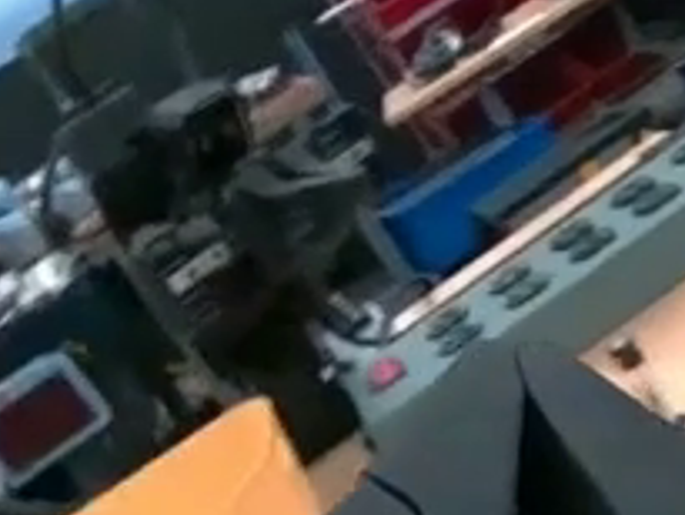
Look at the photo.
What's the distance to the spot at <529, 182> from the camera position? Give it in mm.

Roughly 2515 millimeters from the viewpoint.

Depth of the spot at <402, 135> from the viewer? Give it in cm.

It's roughly 315.4 centimeters from the lens.

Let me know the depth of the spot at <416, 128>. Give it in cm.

I'd estimate 313.9 centimeters.

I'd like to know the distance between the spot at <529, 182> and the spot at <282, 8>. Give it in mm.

The distance is about 1638 millimeters.

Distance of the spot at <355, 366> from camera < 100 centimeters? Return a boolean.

True

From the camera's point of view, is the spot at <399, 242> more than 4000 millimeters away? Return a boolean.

False

